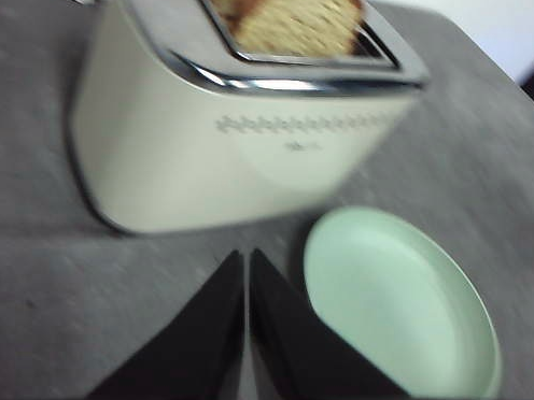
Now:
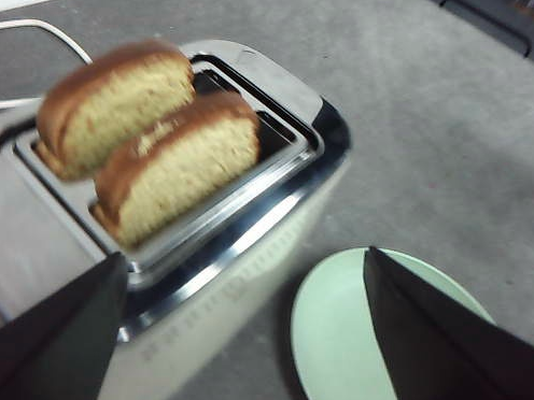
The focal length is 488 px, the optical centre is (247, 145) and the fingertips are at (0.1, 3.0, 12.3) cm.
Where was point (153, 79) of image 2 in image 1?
out of view
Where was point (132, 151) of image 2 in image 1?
out of view
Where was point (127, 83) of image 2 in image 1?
out of view
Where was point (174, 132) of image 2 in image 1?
out of view
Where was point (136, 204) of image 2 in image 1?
[259, 24]
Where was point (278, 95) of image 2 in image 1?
[379, 31]
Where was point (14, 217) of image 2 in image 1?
out of view
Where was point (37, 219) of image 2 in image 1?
[186, 3]
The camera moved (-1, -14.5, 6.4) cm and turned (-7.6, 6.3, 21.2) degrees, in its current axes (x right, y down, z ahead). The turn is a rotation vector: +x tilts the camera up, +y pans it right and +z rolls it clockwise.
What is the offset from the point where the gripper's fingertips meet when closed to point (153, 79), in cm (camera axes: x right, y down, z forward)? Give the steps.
Same point in image 1: out of view, so can't triangulate
Depth by eye ~ 29.0 cm
Right of the camera = (x - centre x) * depth / focal length = (153 - 247) * 29.0 / 488 = -5.6 cm
Down from the camera = (y - centre y) * depth / focal length = (79 - 145) * 29.0 / 488 = -3.9 cm
Offset = (right, down, depth) - fingertips = (-5.6, -3.9, 29.0) - (0.1, 3.0, 12.3) = (-5.7, -6.9, 16.7) cm
Between the fingers? no
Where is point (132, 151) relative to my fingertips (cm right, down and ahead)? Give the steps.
Same point in image 1: out of view, so can't triangulate
Depth by eye ~ 24.0 cm
Right of the camera = (x - centre x) * depth / focal length = (132 - 247) * 24.0 / 488 = -5.7 cm
Down from the camera = (y - centre y) * depth / focal length = (151 - 145) * 24.0 / 488 = 0.3 cm
Offset = (right, down, depth) - fingertips = (-5.7, 0.3, 24.0) - (0.1, 3.0, 12.3) = (-5.8, -2.7, 11.7) cm
Between the fingers? no
